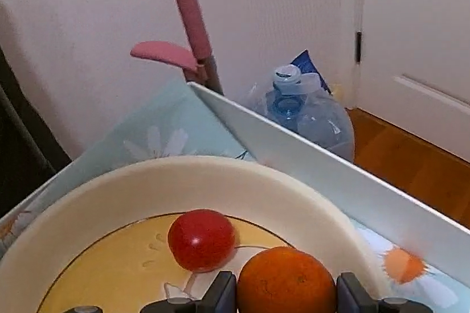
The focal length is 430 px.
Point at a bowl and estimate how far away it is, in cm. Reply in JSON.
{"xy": [98, 248], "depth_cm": 22.4}
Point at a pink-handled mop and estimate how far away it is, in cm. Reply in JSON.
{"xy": [196, 64], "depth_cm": 43.7}
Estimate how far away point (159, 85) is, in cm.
83.8
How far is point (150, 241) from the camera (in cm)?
22.7
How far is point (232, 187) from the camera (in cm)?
22.5
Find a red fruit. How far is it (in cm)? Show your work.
Pixel: (203, 235)
Opposite edges: (173, 254), (232, 225)
Span in pixels = sqrt((232 - 173)**2 + (254 - 225)**2) = 66 px
Real span ~ 3.3 cm
Depth = focal length * real span / span in pixels = 430 * 3.3 / 66 = 21.5 cm
